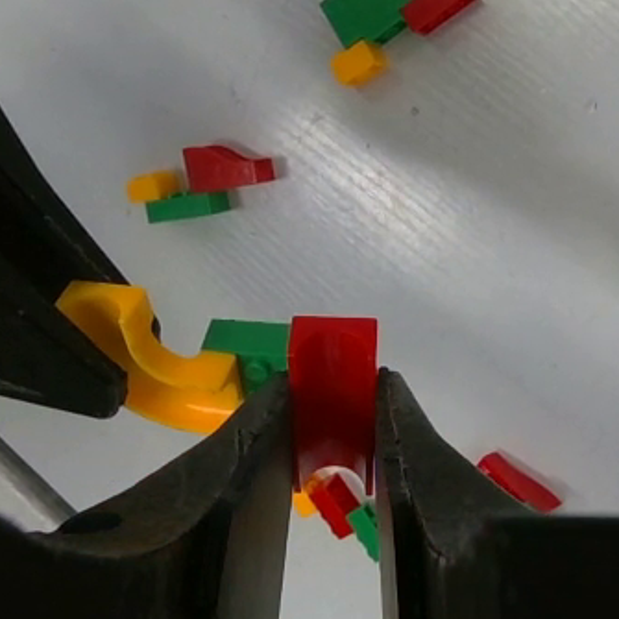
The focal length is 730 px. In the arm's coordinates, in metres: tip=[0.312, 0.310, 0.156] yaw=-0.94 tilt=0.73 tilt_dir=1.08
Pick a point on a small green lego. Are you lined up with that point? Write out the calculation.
Small green lego: at (257, 340)
Where the gripper would land if lowered straight down: (484, 266)
Error right in the image ≈ -0.015 m
Error up in the image ≈ 0.010 m (measured parallel to the ground, though from here the point appears below the landing spot)
Image right, in the arm's axes = (cos(yaw), sin(yaw)) = (cos(-0.94), sin(-0.94)) = (0.590, -0.808)
Image up, in the arm's axes = (-sin(yaw), cos(yaw)) = (0.808, 0.590)
Move = error right * image right + error up * image up = -0.015 * (0.590, -0.808) + 0.010 * (0.808, 0.590) = (-0.001, 0.018) m
Target = tip + move = (0.312, 0.310) + (-0.001, 0.018) = (0.311, 0.328) m
Distance to move = sqrt((-0.001)^2 + 0.018^2) = 0.018 m
Lined up (within 0.02 m)? 0.018 < 0.02, so yes
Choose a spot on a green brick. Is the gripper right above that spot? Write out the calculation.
Green brick: at (364, 15)
Where the gripper would land if lowered straight down: (484, 266)
Error right in the image ≈ -0.041 m
Error up in the image ≈ 0.091 m
Image right, in the arm's axes = (cos(yaw), sin(yaw)) = (cos(-0.94), sin(-0.94)) = (0.590, -0.808)
Image up, in the arm's axes = (-sin(yaw), cos(yaw)) = (0.808, 0.590)
Move = error right * image right + error up * image up = -0.041 * (0.590, -0.808) + 0.091 * (0.808, 0.590) = (0.049, 0.087) m
Target = tip + move = (0.312, 0.310) + (0.049, 0.087) = (0.361, 0.397) m
Distance to move = sqrt(0.049^2 + 0.087^2) = 0.100 m
Lined up (within 0.02 m)? 0.100 >= 0.02, so no
